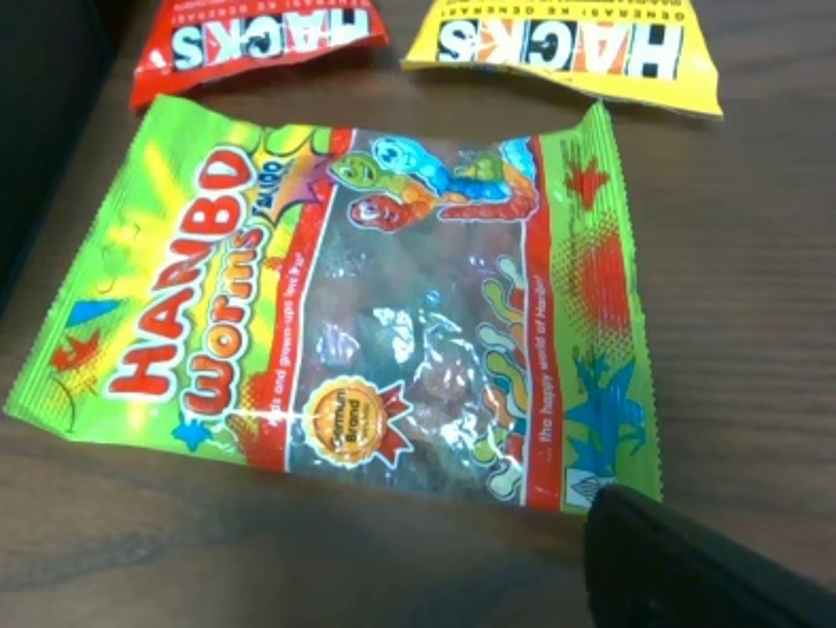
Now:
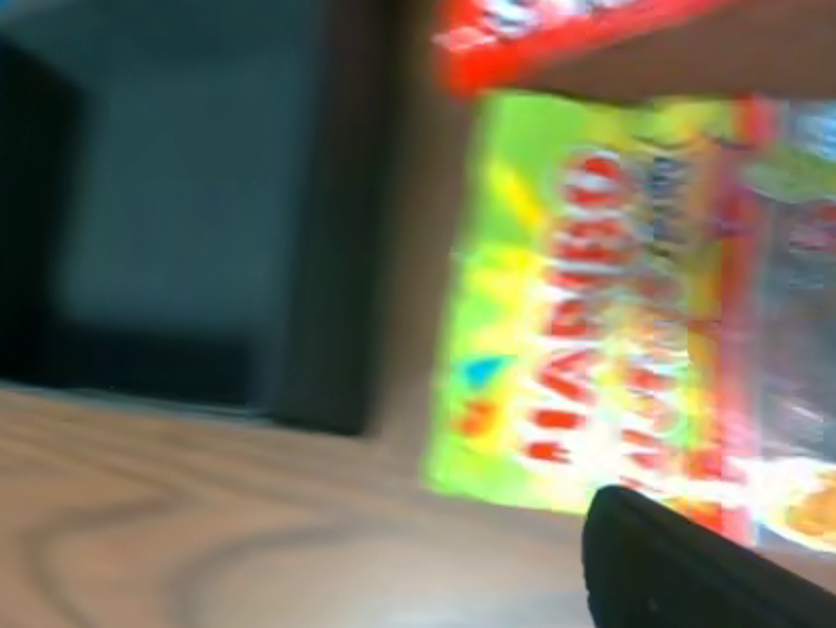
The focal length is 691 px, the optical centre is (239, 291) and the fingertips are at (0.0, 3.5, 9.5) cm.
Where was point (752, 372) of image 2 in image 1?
[305, 301]
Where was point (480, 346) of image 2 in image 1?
[100, 290]
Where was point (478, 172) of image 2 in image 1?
[133, 150]
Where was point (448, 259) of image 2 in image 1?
[96, 213]
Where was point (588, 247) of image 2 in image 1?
[206, 215]
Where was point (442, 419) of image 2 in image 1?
[44, 347]
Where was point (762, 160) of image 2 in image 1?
[339, 163]
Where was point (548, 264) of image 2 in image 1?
[172, 226]
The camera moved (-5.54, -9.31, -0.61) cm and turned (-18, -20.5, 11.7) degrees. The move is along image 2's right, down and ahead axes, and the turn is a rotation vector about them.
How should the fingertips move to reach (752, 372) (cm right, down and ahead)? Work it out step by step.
Same point in image 1: (305, 301)
Lens distortion: small
Corrected for the turn = (305, 301) rotated by (18, 20.5, -11.7) degrees = (563, 20)
Parallax in y = 20 - 372 = -352 px
Pixels from centre = 20 - 291 = -271 px
Depth = (focal length · move down - pixels from centre · move ahead) / parallax = (691 · (-9.31) - (-271) · (-0.61)) / (-352) = (-6433.21 - 165.31) / (-352) = -6598.52 / (-352) = 18.7 cm
Right of the camera = (x - centre x) · depth / focal length = (752 - 239) · 18.7 / 691 = 13.9 cm
Down from the camera = (y - centre y) · depth / focal length = (372 - 291) · 18.7 / 691 = 2.2 cm
From the fingertips = (right, down, depth) - fingertips = (13.9, 2.2, 18.7) - (0.0, 3.5, 9.5) = (13.9, -1.3, 9.2) cm
Would closing now pinch that exact spot? no
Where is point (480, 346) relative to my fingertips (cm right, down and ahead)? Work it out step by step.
Same point in image 1: (100, 290)
Lens distortion: small
Corrected for the turn = (100, 290) rotated by (18, 20.5, -11.7) degrees = (329, 69)
Parallax in y = 69 - 346 = -277 px
Pixels from centre = 69 - 291 = -222 px
Depth = (focal length · move down - pixels from centre · move ahead) / parallax = (691 · (-9.31) - (-222) · (-0.61)) / (-277) = (-6433.21 - 135.42) / (-277) = -6568.63 / (-277) = 23.7 cm
Right of the camera = (x - centre x) · depth / focal length = (480 - 239) · 23.7 / 691 = 8.3 cm
Down from the camera = (y - centre y) · depth / focal length = (346 - 291) · 23.7 / 691 = 1.9 cm
From the fingertips = (right, down, depth) - fingertips = (8.3, 1.9, 23.7) - (0.0, 3.5, 9.5) = (8.3, -1.6, 14.2) cm
Would closing now pinch that exact spot? no
